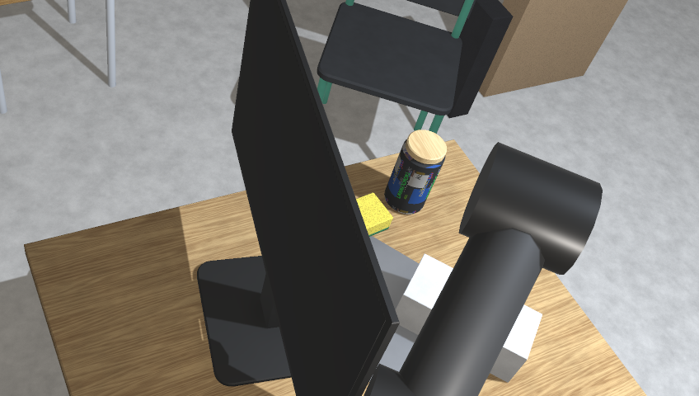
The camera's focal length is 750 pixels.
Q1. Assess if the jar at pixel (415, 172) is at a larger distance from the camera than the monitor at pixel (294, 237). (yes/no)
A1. Yes

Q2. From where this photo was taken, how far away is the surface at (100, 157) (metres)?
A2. 2.48

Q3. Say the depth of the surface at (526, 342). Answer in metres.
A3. 1.16

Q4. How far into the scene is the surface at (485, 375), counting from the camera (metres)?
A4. 0.76

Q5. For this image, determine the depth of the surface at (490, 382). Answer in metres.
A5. 1.19

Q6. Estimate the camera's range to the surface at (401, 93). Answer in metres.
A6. 2.31

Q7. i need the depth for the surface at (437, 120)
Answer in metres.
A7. 2.35

